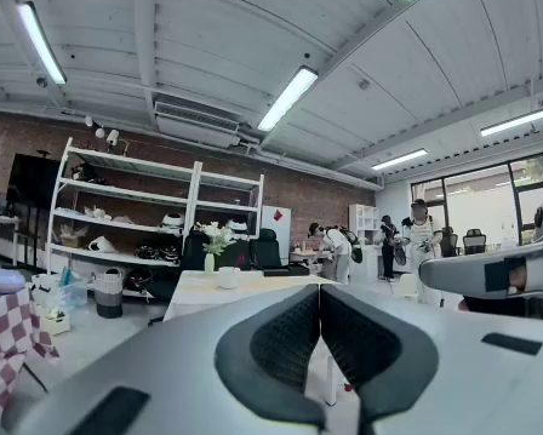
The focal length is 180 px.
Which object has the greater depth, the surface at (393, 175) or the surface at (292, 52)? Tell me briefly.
The surface at (393, 175) is further.

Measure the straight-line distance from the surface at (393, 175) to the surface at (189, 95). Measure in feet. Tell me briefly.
Roughly 16.1 ft.

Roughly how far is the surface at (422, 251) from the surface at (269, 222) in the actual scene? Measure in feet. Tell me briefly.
My estimate is 7.1 ft.

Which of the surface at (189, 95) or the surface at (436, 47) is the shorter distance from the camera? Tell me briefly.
Should be the surface at (436, 47).

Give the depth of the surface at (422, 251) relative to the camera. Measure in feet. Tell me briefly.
About 5.5 ft from the camera.

